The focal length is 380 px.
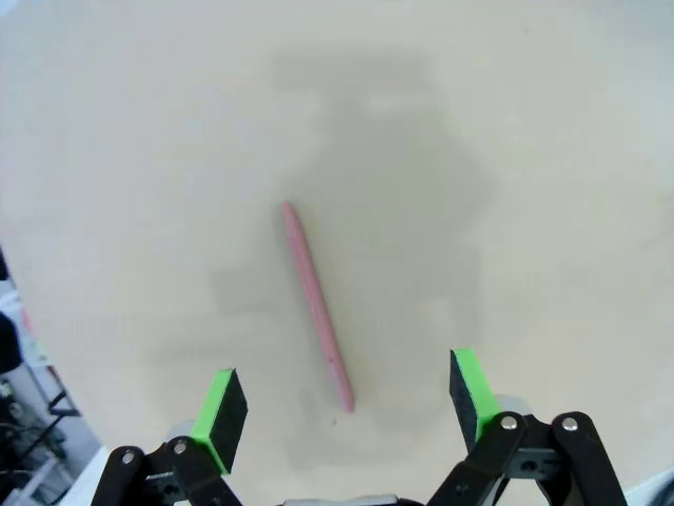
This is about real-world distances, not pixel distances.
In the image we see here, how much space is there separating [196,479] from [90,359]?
0.249 meters

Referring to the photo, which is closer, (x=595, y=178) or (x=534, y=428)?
(x=534, y=428)

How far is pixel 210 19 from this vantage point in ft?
0.581

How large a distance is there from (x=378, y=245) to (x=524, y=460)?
0.144 m

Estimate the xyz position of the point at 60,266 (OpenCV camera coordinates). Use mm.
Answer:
(-212, 3, 235)

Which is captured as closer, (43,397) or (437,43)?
(437,43)

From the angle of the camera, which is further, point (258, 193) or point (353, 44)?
point (258, 193)

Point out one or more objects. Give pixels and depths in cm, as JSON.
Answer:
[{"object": "pencil", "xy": [316, 305], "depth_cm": 22.2}]

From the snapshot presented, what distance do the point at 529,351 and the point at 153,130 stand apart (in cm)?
27.6

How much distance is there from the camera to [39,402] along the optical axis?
5.286 feet

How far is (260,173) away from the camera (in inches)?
8.04

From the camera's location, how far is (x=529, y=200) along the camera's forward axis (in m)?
0.197

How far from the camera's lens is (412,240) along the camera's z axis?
0.689ft

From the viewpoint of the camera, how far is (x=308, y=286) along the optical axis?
0.717 ft

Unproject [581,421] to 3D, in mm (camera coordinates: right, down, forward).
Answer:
(68, 45, 86)

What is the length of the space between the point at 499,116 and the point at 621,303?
0.154 metres

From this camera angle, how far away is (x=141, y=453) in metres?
0.090

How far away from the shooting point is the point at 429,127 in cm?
18.9
